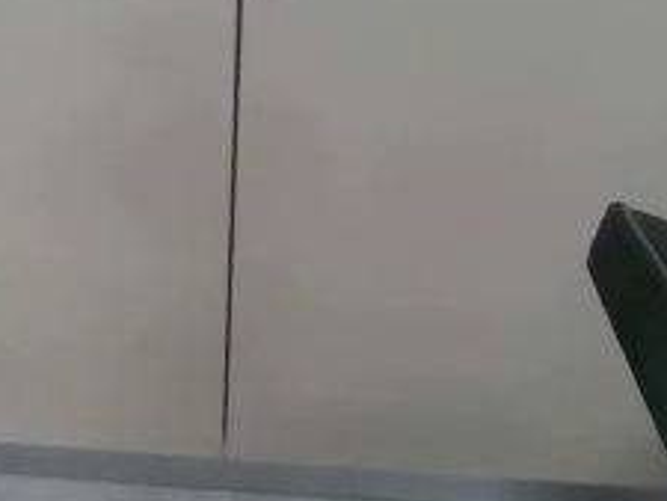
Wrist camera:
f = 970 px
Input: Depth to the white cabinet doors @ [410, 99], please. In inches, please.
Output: 22.8
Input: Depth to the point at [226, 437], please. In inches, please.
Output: 30.8
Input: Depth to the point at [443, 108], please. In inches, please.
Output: 23.0
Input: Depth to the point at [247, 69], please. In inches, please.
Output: 22.1
